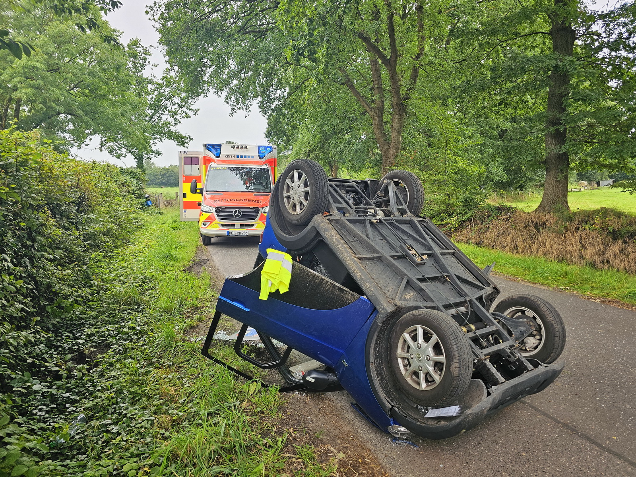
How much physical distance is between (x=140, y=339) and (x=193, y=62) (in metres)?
15.9

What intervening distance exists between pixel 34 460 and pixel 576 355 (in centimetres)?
488

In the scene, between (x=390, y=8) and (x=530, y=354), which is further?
(x=390, y=8)

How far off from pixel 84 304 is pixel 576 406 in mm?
5609

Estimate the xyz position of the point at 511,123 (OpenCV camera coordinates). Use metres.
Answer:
(9.76, -5.80, 17.95)

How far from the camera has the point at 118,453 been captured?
2.28 metres

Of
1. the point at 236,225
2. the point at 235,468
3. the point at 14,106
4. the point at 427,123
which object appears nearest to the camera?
the point at 235,468

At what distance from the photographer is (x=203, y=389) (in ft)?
9.81

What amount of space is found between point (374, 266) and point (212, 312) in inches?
126

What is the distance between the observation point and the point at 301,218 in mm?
3305

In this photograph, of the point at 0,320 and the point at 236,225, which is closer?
the point at 0,320

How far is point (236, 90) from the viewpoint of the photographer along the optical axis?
58.1ft

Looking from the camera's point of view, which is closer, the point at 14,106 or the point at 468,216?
the point at 468,216

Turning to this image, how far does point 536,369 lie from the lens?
2.50m

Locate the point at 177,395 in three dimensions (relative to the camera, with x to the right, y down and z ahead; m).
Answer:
(-1.16, 1.30, 2.95)

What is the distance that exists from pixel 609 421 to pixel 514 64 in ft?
31.1

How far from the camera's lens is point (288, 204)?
3582 millimetres

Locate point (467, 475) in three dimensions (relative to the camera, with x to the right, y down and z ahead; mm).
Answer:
(951, 1507, 2266)

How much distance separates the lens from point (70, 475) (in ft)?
6.86

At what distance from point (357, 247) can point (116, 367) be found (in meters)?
2.58

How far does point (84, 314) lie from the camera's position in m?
4.49

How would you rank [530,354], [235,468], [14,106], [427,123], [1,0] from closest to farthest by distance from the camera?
[235,468]
[530,354]
[1,0]
[427,123]
[14,106]

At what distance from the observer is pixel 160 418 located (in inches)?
104
